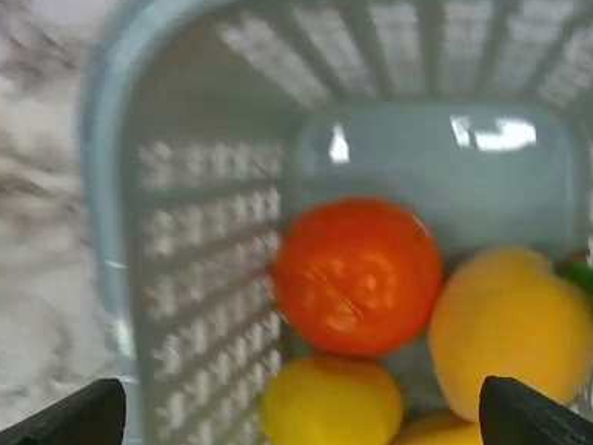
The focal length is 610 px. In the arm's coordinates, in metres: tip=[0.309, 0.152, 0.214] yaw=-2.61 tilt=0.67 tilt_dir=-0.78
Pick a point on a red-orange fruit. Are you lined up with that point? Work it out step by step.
Red-orange fruit: pixel (358, 277)
Where the gripper would land if lowered straight down: (368, 282)
Gap right in the image ≈ -0.006 m
Gap up in the image ≈ 0.002 m
Image right, in the arm's axes = (cos(yaw), sin(yaw)) = (cos(-2.61), sin(-2.61)) = (-0.862, -0.507)
Image up, in the arm's axes = (-sin(yaw), cos(yaw)) = (0.507, -0.862)
Move = gap right × image right + gap up × image up = -0.006 × (-0.862, -0.507) + 0.002 × (0.507, -0.862) = (0.006, 0.001) m
New position = tip + move = (0.309, 0.152) + (0.006, 0.001) = (0.315, 0.153) m
Length of the move = √(0.006² + 0.001²) = 0.006 m
Lined up (within 0.02 m)? 0.006 < 0.02, so yes
